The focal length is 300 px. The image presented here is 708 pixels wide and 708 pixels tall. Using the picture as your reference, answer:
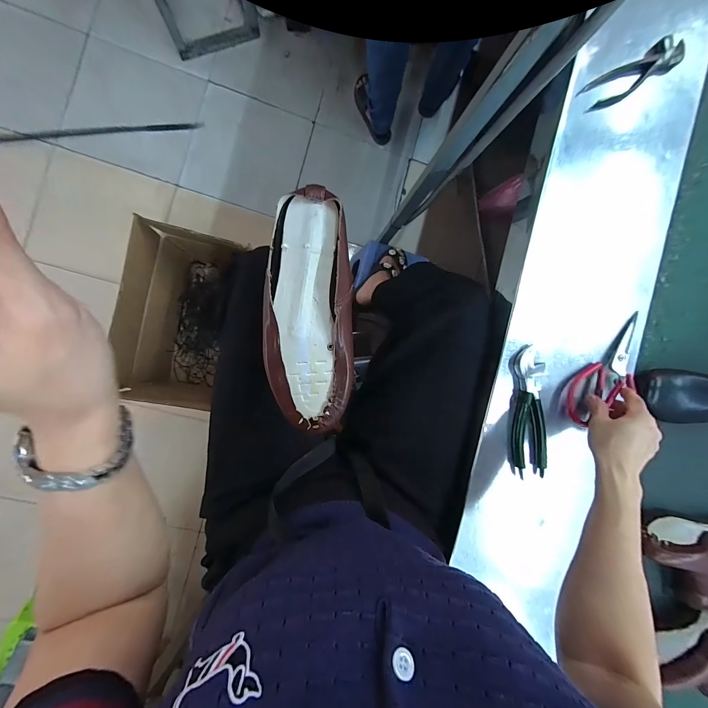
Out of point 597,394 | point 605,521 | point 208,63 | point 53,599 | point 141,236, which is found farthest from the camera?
point 208,63

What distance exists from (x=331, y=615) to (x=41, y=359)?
0.192 meters

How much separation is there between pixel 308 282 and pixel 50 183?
52.74 inches

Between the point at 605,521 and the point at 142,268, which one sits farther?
the point at 142,268

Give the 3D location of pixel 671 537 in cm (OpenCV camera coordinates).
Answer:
(48.8, 28.2, 46.3)

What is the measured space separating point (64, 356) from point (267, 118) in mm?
1340

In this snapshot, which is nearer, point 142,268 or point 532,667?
point 532,667

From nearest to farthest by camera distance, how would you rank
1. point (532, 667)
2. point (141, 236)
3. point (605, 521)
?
point (532, 667) < point (605, 521) < point (141, 236)

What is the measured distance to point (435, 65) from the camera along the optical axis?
3.540 feet

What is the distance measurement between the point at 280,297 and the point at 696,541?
70.8 cm

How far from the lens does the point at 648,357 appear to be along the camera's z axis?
537 millimetres

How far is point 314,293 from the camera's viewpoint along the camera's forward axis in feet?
0.932

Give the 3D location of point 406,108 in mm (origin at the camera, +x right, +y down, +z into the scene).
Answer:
(198, -927, 1137)

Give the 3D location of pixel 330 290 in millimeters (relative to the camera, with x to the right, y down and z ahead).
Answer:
(-23, -61, 288)

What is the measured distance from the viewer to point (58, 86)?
38.49 inches

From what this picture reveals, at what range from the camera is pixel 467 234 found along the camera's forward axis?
4.178ft

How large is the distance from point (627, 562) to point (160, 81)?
1.661 meters

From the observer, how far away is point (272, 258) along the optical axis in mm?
281

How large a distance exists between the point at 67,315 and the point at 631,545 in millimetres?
519

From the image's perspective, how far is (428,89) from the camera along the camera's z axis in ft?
3.742

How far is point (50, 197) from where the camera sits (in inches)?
40.78

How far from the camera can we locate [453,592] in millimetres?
194

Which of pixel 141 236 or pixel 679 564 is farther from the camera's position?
pixel 141 236
